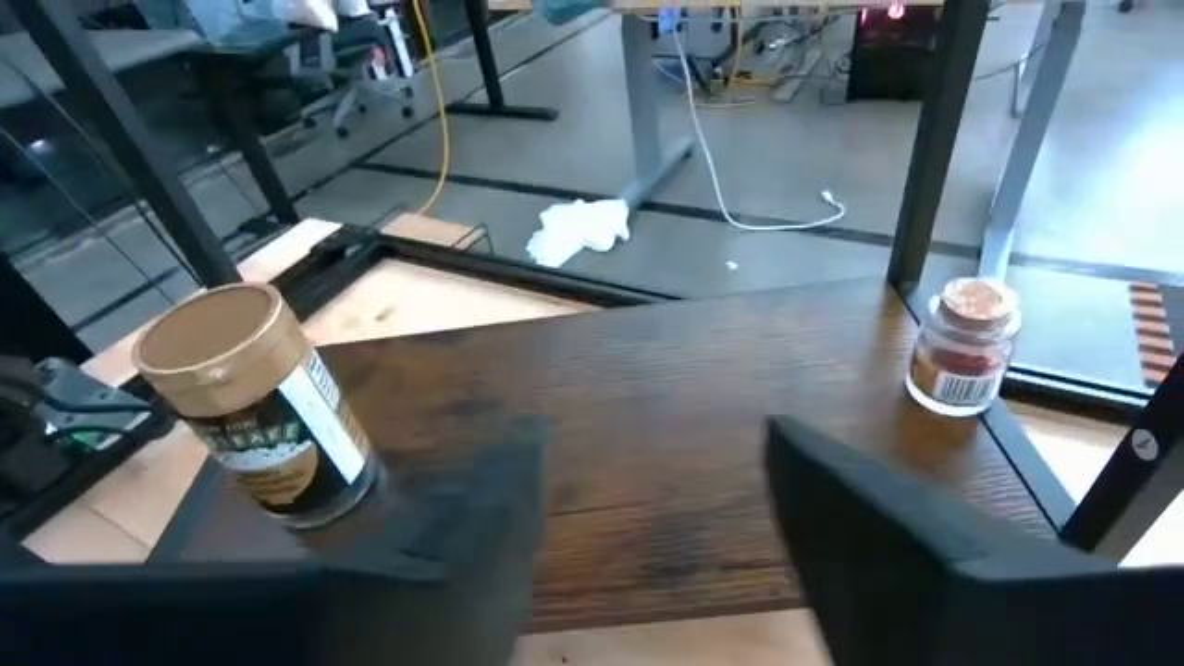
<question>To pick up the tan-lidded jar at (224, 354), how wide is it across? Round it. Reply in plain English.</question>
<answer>roughly 6 cm</answer>
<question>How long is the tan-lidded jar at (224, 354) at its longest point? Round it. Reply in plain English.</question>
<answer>Looks like 12 cm.</answer>
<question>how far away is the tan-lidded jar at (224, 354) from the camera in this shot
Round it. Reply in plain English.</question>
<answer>Around 23 cm.</answer>
